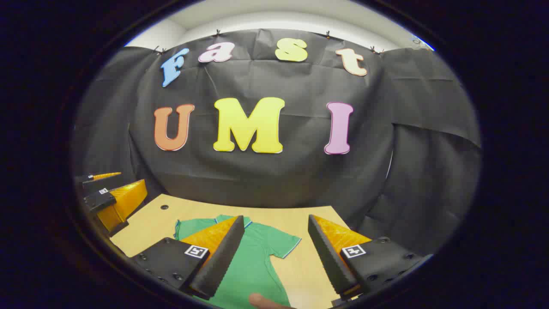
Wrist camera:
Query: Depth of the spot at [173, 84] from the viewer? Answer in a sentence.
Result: The estimated depth of the spot at [173, 84] from the camera is 22.1 in.
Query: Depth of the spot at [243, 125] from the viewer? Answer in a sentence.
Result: The estimated depth of the spot at [243, 125] from the camera is 25.5 in.
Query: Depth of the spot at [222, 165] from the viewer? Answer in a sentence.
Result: The estimated depth of the spot at [222, 165] from the camera is 26.6 in.
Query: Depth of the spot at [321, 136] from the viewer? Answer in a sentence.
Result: The estimated depth of the spot at [321, 136] from the camera is 26.1 in.
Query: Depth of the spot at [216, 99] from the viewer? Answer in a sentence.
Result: The estimated depth of the spot at [216, 99] from the camera is 24.5 in.
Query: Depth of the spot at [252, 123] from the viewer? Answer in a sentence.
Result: The estimated depth of the spot at [252, 123] from the camera is 25.6 in.
